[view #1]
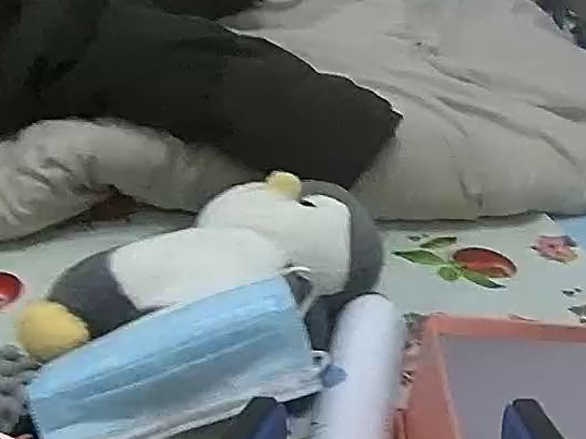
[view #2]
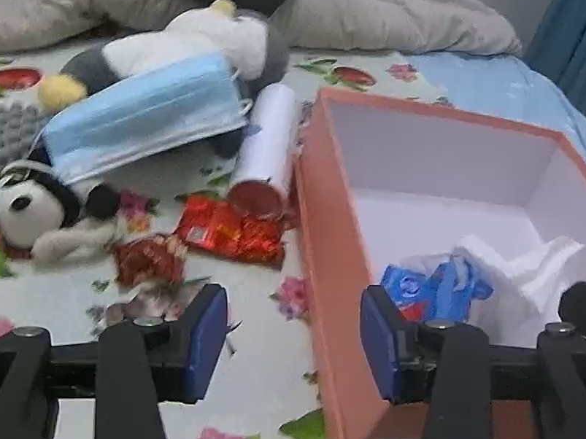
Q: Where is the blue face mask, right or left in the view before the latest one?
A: left
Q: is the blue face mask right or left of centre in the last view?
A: left
